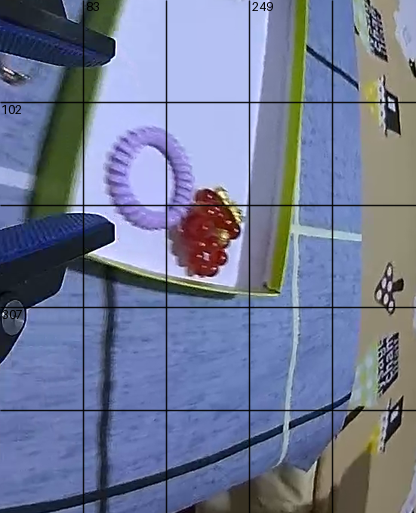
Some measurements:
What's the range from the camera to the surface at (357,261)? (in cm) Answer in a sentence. Seen from the camera, the surface at (357,261) lies at a depth of 43.0 cm.
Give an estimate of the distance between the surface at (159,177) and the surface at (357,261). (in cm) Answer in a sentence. The direct distance between the surface at (159,177) and the surface at (357,261) works out to 25.8 cm.
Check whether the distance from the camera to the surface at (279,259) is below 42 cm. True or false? True.
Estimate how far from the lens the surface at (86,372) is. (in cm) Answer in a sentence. The range from the camera to the surface at (86,372) is 21.4 cm.
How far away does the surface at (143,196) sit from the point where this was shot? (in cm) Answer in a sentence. The camera is separated from the surface at (143,196) by 23.4 cm.
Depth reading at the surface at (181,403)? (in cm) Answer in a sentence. The estimated depth of the surface at (181,403) from the camera is 26.1 cm.
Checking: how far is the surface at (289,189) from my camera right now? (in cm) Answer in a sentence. The camera sees the surface at (289,189) at a depth of 28.8 cm.
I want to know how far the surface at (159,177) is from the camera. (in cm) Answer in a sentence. The image puts the surface at (159,177) at a depth of 24.1 cm.
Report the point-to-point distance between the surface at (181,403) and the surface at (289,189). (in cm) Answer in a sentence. The estimated distance from the surface at (289,189) to the surface at (181,403) is 14.6 cm.
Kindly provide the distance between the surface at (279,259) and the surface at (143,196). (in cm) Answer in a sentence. From the surface at (279,259) to the surface at (143,196) it is 9.6 cm.
